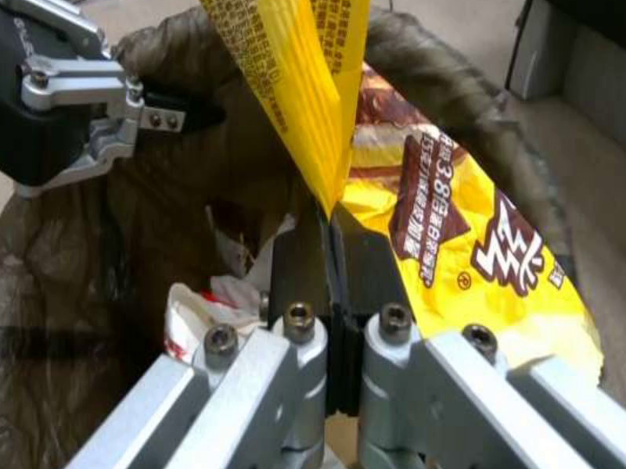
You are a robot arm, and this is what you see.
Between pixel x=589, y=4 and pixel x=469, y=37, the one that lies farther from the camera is pixel x=469, y=37.
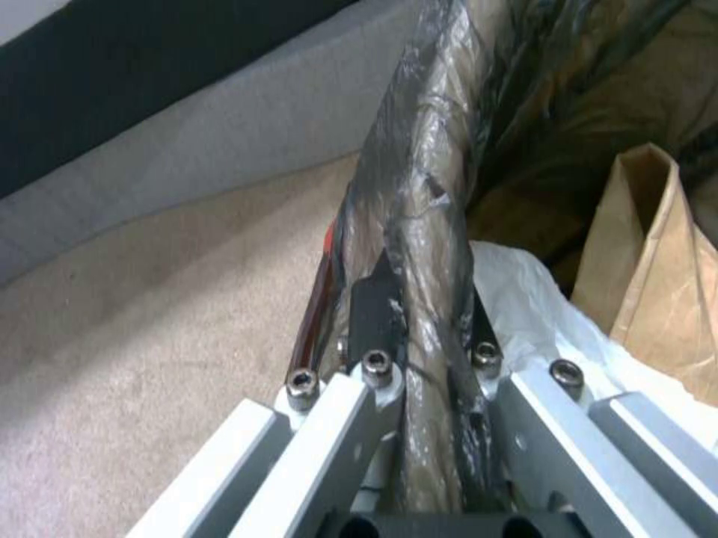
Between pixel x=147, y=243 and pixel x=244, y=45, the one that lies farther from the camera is pixel x=147, y=243.
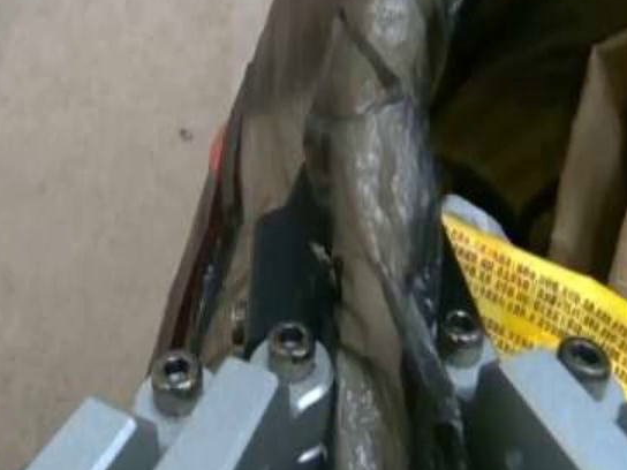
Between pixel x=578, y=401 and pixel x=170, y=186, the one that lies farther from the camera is pixel x=170, y=186.
